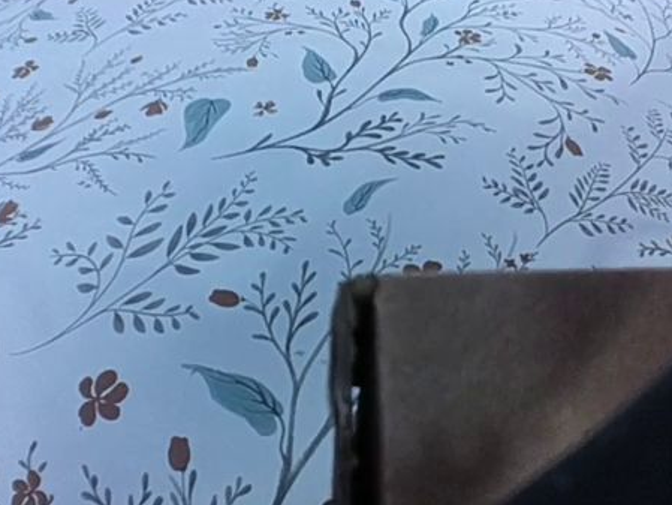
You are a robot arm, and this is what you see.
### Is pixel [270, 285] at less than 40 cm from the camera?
yes

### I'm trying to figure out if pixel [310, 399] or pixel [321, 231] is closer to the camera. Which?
pixel [310, 399]

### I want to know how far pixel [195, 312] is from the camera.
about 15.0 cm

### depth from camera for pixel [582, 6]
about 30.0 cm

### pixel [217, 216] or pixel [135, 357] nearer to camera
pixel [135, 357]

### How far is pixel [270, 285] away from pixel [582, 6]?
about 30.1 cm

